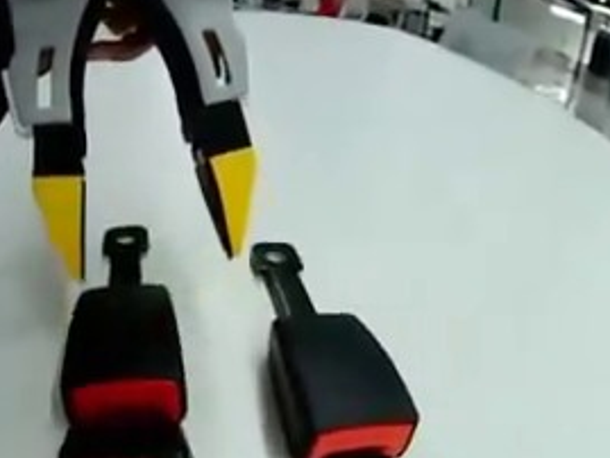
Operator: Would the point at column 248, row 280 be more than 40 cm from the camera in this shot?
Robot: no
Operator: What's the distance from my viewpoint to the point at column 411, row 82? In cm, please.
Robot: about 83.8 cm
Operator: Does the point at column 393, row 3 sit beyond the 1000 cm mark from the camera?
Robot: no
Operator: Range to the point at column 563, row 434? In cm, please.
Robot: about 22.2 cm
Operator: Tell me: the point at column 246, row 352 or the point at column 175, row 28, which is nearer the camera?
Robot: the point at column 175, row 28
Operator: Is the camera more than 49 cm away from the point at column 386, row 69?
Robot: yes
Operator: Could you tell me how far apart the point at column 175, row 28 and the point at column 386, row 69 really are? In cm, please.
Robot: about 77.5 cm
